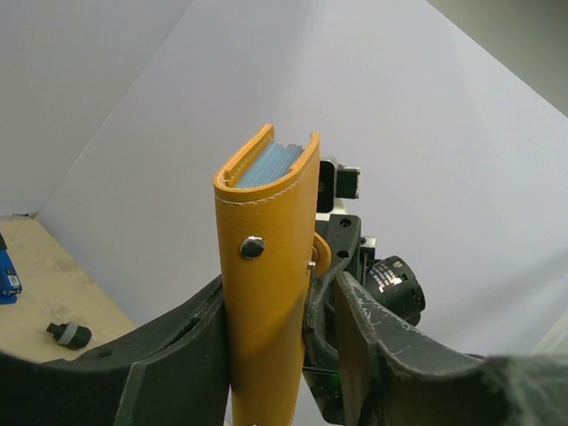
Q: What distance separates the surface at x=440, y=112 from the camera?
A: Roughly 73.4cm.
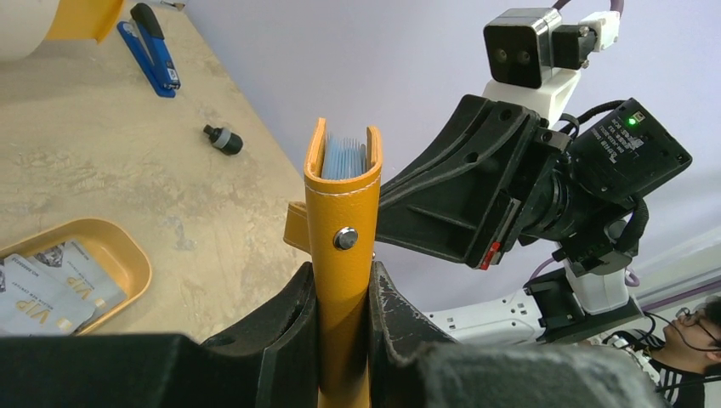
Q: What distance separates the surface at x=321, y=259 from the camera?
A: Roughly 9.8cm.
